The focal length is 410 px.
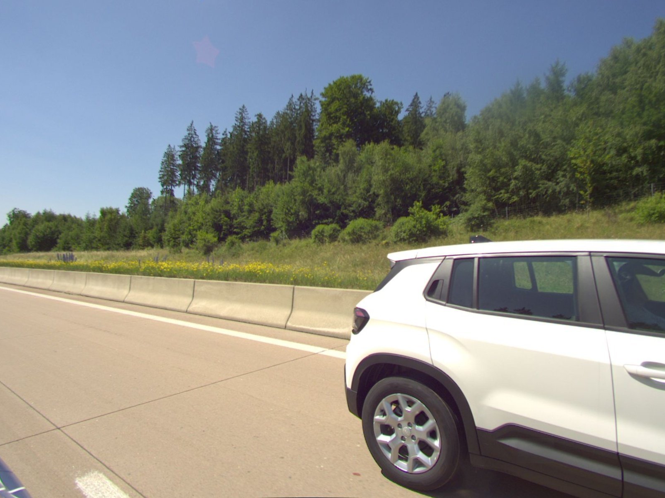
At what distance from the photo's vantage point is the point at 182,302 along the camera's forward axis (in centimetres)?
1041

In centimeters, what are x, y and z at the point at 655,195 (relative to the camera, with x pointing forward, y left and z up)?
(3187, -2378, 387)

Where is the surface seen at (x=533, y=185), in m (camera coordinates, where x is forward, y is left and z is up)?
(35.91, -16.96, 5.22)

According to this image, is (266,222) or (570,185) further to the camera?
(266,222)

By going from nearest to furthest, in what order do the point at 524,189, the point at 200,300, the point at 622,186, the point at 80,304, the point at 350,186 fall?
the point at 200,300, the point at 80,304, the point at 622,186, the point at 524,189, the point at 350,186

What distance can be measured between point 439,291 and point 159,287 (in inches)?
379

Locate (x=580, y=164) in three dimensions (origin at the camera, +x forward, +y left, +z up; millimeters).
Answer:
(30635, -17720, 5891)

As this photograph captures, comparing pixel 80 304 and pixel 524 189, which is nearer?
pixel 80 304

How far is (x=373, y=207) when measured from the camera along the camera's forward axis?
48009 millimetres

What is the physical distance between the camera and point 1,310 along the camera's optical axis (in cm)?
1093

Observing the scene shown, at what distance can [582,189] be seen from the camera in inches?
1350

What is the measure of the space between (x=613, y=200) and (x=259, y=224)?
39894 mm

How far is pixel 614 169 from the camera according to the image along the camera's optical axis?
1365 inches

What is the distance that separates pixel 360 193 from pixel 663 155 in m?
26.9

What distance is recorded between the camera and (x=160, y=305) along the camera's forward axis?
35.7ft

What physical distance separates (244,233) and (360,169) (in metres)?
18.9

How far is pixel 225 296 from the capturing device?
9384 mm

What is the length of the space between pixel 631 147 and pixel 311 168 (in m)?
32.8

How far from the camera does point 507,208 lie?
3857 centimetres

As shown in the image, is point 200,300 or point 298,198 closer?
point 200,300

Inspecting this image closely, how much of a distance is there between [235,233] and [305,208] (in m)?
14.1

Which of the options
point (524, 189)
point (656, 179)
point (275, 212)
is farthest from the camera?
point (275, 212)

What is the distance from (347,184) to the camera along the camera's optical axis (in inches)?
2042
